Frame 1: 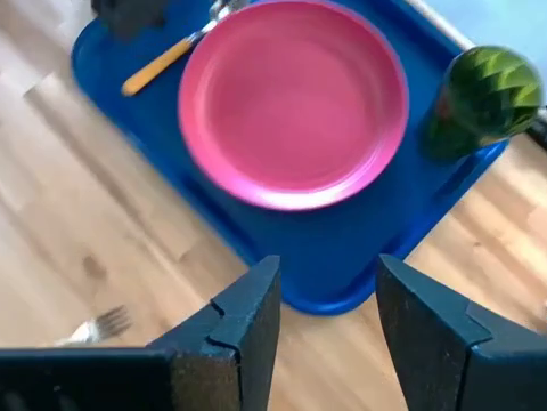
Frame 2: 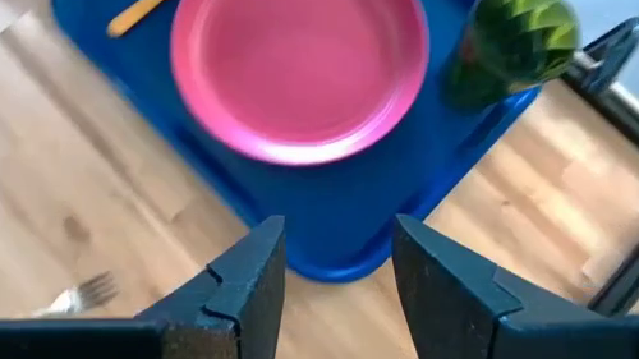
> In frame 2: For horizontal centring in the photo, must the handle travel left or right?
right
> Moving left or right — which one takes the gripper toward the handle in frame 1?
left
